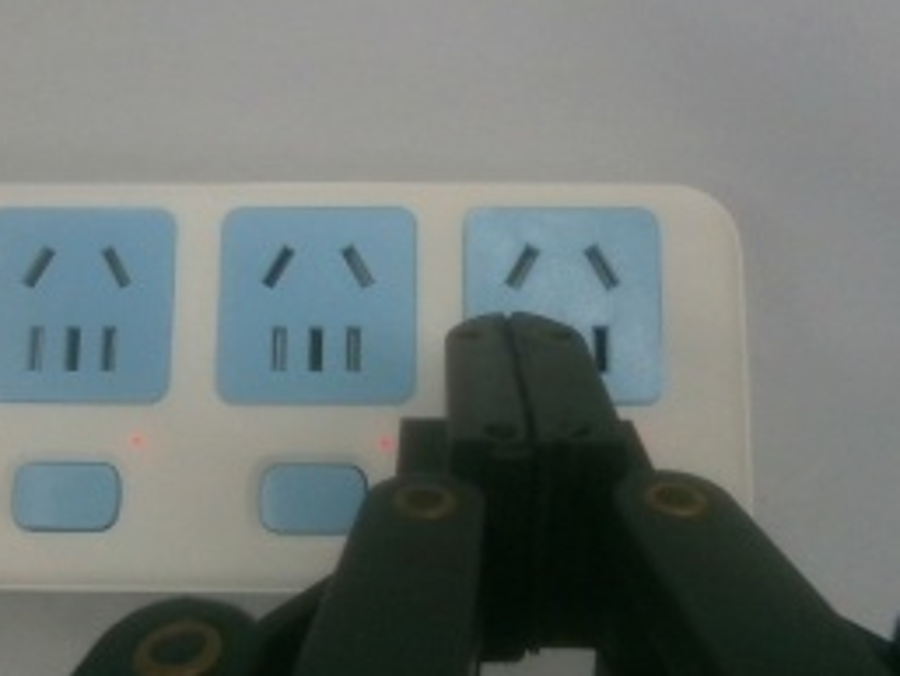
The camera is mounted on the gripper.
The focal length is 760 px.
How wide must the gripper open to fit around the blue switch at (x=68, y=492)? Report lengths in inches. 0.4
What length does the blue switch at (x=68, y=492) have? Report lengths in inches. 0.7
How far is the power strip from where the picture was taken? Report lengths in inches. 5.1
From the camera, how far is the blue switch at (x=68, y=492)? Report lengths in inches. 5.0
